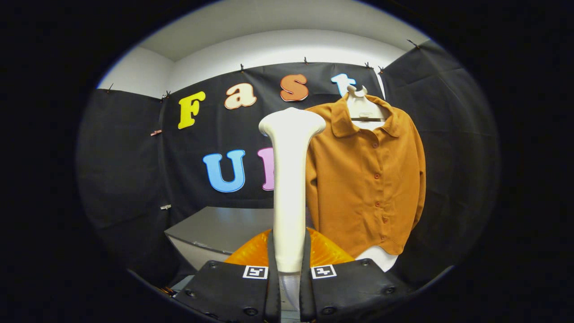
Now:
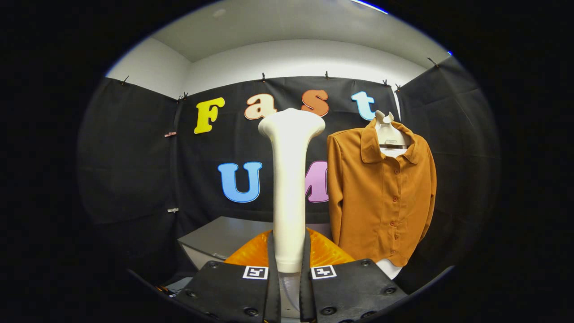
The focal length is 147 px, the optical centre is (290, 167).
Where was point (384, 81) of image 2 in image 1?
[366, 64]
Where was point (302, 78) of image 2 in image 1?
[281, 65]
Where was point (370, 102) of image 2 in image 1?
[351, 83]
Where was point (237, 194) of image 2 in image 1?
[224, 183]
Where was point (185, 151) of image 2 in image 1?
[171, 147]
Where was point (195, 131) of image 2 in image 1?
[179, 126]
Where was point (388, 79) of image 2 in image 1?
[370, 62]
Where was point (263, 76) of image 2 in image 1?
[242, 67]
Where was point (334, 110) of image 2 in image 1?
[313, 93]
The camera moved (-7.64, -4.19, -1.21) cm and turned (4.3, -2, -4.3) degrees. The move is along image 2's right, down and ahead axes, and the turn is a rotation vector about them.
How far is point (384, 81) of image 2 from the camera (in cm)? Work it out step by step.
Match in image 1: (366, 64)
Lens distortion: too large to triangulate
Depth ≈ 98.0 cm
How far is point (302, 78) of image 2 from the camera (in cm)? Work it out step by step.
Match in image 1: (281, 65)
Lens distortion: too large to triangulate
Depth ≈ 100.0 cm
